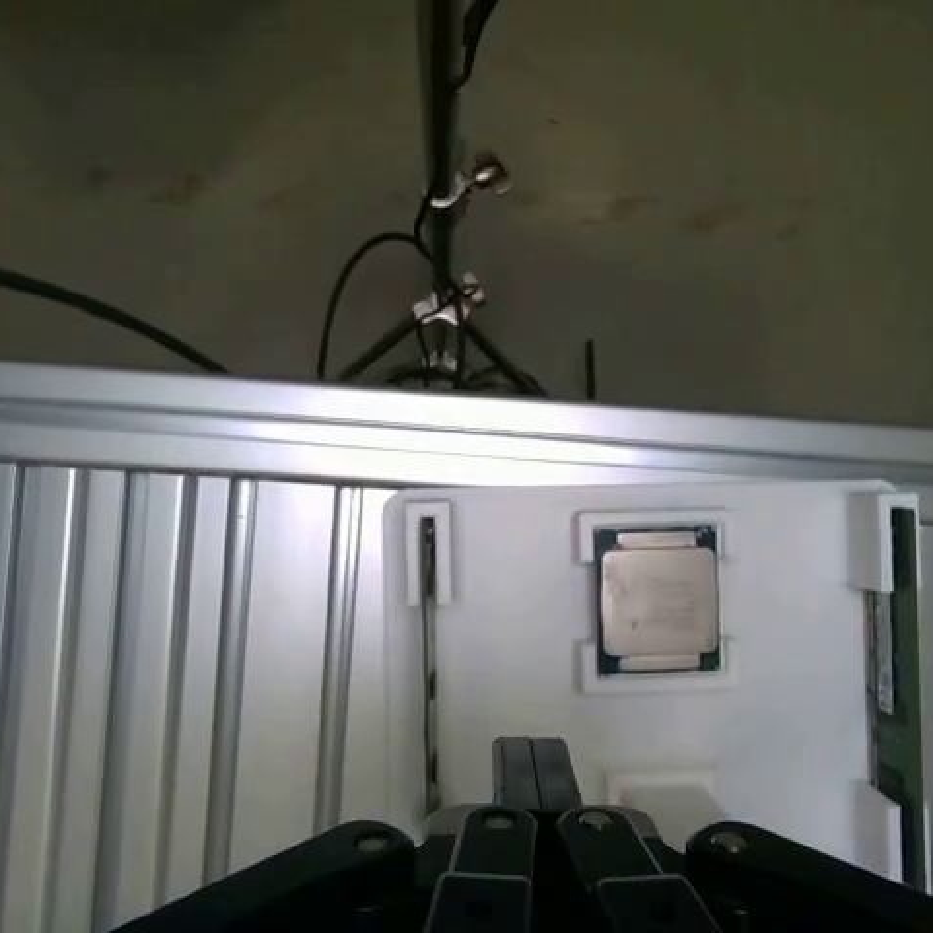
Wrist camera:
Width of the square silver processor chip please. 1.6 in
